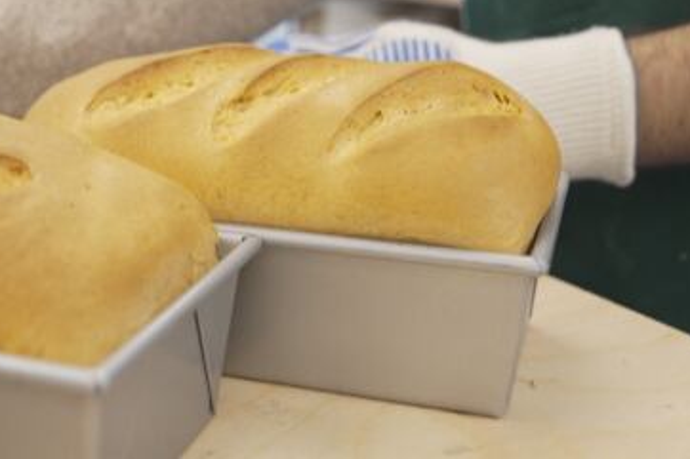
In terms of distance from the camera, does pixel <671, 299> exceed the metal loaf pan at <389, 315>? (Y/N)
Y.
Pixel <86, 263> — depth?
Roughly 57.7 cm.
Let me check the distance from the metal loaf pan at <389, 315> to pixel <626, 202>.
Roughly 39.6 cm.
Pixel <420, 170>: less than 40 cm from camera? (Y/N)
N.
